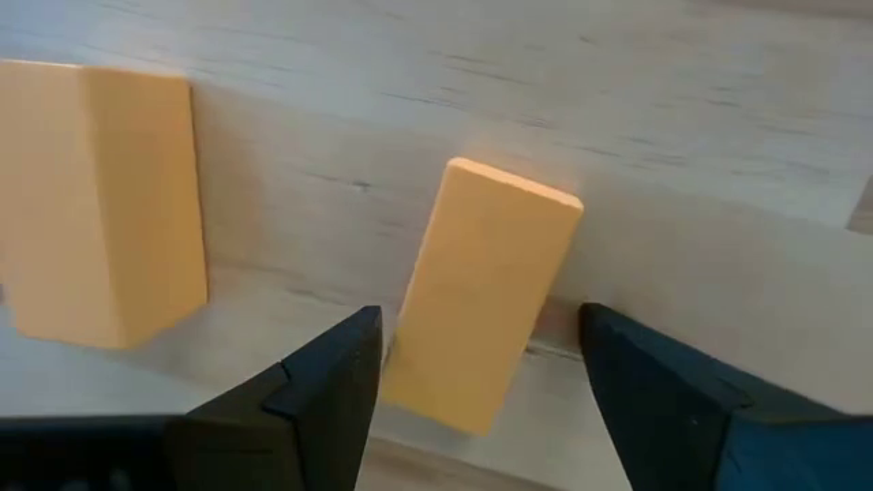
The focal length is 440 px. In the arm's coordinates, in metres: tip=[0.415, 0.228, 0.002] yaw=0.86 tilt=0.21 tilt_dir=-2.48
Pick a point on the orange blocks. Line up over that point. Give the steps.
Orange blocks: pixel (480, 295)
Where the gripper would land: (487, 322)
Gap right in the picture: about -0.001 m
Gap up in the picture: about 0.011 m
Picture right, in the arm's axes = (cos(yaw), sin(yaw)) = (cos(0.86), sin(0.86)) = (0.652, 0.758)
Picture up, in the arm's axes = (-sin(yaw), cos(yaw)) = (-0.758, 0.652)
Move = gap right * picture right + gap up * picture up = -0.001 * (0.652, 0.758) + 0.011 * (-0.758, 0.652) = (-0.009, 0.006) m
New position = tip + move = (0.415, 0.228) + (-0.009, 0.006) = (0.406, 0.234) m
Length of the move = sqrt((-0.009)^2 + 0.006^2) = 0.011 m
Lined up to begin with (within 0.02 m)? 0.011 < 0.02, so yes
